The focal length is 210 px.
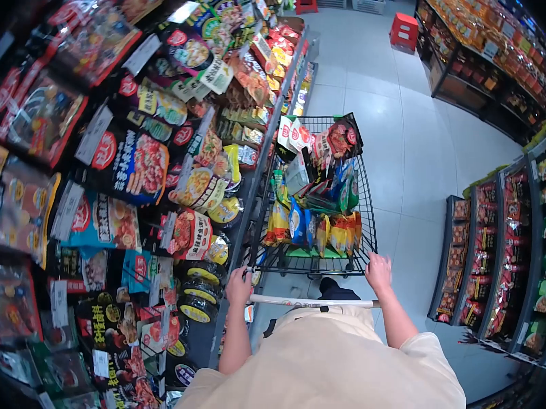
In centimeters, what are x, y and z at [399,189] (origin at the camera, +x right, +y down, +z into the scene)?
(108.1, -13.3, 156.2)

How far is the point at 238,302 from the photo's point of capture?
1.897 ft

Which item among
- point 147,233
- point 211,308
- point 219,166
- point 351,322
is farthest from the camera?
point 219,166

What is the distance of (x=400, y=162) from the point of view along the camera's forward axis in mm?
1618

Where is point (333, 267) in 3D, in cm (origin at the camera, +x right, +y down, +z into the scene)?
(43.4, 45.4, 141.8)

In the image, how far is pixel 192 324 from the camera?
3.127 ft

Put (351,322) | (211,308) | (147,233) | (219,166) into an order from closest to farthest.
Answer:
(351,322) < (147,233) < (211,308) < (219,166)

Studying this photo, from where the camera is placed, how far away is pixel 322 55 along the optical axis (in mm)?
1962

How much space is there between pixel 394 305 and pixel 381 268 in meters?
0.146

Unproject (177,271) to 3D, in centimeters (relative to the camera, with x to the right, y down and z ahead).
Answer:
(-46.7, 32.4, 91.3)

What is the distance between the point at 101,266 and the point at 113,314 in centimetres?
16.2

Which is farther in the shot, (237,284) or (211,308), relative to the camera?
(211,308)

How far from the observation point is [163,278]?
0.713 meters

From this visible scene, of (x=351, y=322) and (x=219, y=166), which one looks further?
(x=219, y=166)

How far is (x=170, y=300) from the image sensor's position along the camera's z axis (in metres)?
0.763

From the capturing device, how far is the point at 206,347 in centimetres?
89.7

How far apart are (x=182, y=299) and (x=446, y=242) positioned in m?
1.922

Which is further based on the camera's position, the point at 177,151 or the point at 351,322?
the point at 177,151

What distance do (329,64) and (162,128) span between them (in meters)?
2.176

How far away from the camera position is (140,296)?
2.017 ft

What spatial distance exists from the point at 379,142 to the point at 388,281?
60.08 inches

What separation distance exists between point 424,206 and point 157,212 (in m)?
1.891

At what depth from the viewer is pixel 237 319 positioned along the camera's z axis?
1.729ft
